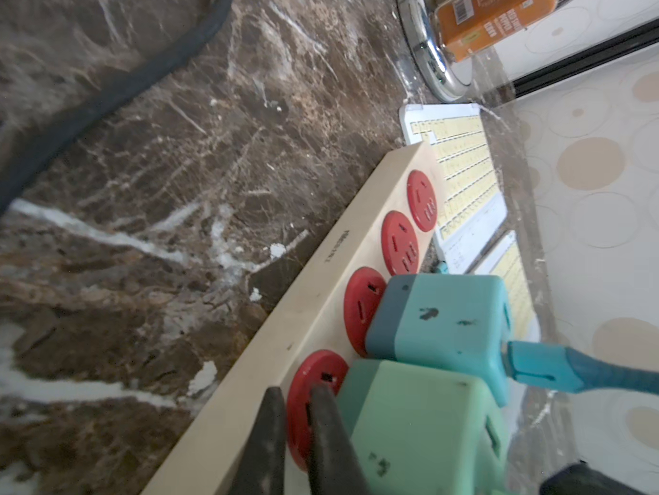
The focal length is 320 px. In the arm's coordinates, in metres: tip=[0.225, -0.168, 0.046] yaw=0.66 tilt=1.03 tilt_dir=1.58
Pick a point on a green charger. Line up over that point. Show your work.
Green charger: pixel (420, 432)
Going straight down, the gripper lands at: (251, 392)
Offset right in the picture ~ 0.015 m
Offset up in the picture ~ -0.004 m
Picture right, in the arm's axes = (cos(yaw), sin(yaw)) = (cos(0.66), sin(0.66)) = (0.790, 0.613)
Picture up, in the arm's axes = (-sin(yaw), cos(yaw)) = (-0.613, 0.790)
Move = offset right * picture right + offset up * picture up = 0.015 * (0.790, 0.613) + (-0.004) * (-0.613, 0.790) = (0.014, 0.006) m
New position = tip + move = (0.225, -0.168) + (0.014, 0.006) = (0.239, -0.162) m
Length of the move = sqrt(0.014**2 + 0.006**2) = 0.015 m
Lined up already (within 0.02 m)? 0.015 < 0.02, so yes
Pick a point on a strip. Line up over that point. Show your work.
Strip: pixel (287, 333)
Going straight down, the gripper lands at: (251, 392)
Offset right in the picture ~ 0.012 m
Offset up in the picture ~ 0.019 m
Picture right, in the arm's axes = (cos(yaw), sin(yaw)) = (cos(0.66), sin(0.66)) = (0.790, 0.613)
Picture up, in the arm's axes = (-sin(yaw), cos(yaw)) = (-0.613, 0.790)
Move = offset right * picture right + offset up * picture up = 0.012 * (0.790, 0.613) + 0.019 * (-0.613, 0.790) = (-0.002, 0.022) m
New position = tip + move = (0.225, -0.168) + (-0.002, 0.022) = (0.223, -0.146) m
Length of the move = sqrt((-0.002)**2 + 0.022**2) = 0.022 m
Lined up already (within 0.02 m)? 0.022 >= 0.02, so no
